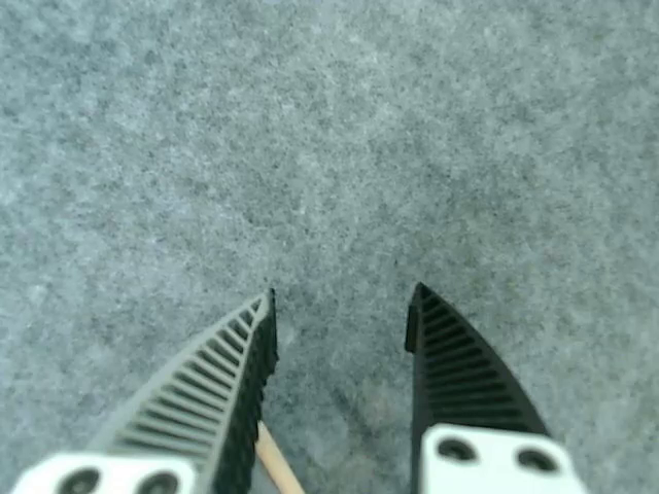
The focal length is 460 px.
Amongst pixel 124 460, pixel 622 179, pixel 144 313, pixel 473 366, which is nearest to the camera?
pixel 124 460

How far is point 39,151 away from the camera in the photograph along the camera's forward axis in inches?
4.61

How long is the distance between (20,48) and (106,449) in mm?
100

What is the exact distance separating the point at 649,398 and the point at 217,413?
14.8cm

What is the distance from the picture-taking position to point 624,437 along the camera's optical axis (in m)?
0.155

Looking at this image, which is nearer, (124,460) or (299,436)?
(124,460)

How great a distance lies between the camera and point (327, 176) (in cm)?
13.2

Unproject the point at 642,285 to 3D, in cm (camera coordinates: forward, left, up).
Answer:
(15.5, -10.4, -1.2)

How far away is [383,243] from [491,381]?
55mm

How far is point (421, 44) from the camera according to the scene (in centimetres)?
13.7

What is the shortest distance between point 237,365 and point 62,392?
5.4 cm

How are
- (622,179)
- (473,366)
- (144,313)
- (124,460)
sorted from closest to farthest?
(124,460), (473,366), (144,313), (622,179)

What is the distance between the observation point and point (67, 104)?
0.387 feet

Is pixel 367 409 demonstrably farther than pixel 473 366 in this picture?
Yes

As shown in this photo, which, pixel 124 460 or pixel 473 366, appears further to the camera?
pixel 473 366

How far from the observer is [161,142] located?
0.123m

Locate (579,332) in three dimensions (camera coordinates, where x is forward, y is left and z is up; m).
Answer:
(0.150, -0.081, -0.027)

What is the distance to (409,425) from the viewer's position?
13.7 centimetres

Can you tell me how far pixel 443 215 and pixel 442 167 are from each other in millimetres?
14

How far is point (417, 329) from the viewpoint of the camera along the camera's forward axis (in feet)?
0.381

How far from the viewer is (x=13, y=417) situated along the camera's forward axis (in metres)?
0.117

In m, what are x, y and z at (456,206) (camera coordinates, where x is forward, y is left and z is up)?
(0.140, -0.039, 0.013)

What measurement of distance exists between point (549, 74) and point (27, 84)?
148mm
